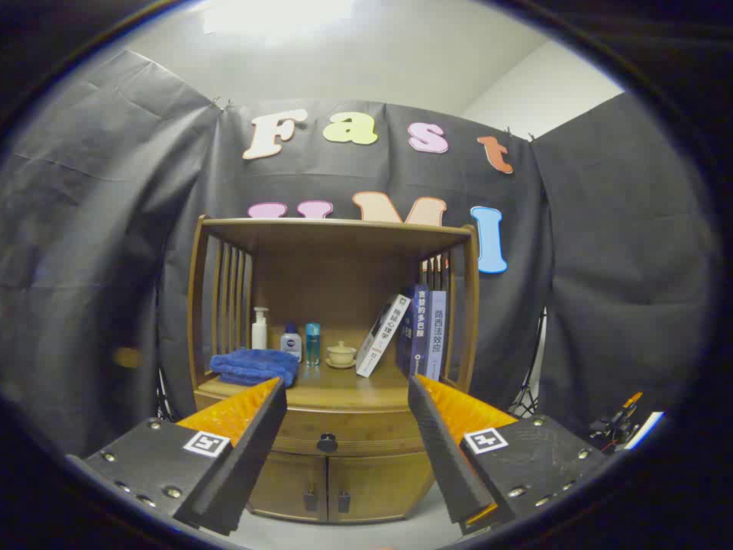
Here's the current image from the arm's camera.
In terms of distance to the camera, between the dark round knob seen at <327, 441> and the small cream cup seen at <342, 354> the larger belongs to the small cream cup.
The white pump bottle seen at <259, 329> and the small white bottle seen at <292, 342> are 102mm apart.
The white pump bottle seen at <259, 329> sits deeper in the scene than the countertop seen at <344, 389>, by 156mm.
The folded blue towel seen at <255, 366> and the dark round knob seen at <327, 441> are 225mm apart.
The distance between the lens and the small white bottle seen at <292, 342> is 658mm.
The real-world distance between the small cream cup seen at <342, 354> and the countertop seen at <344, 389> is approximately 155mm.
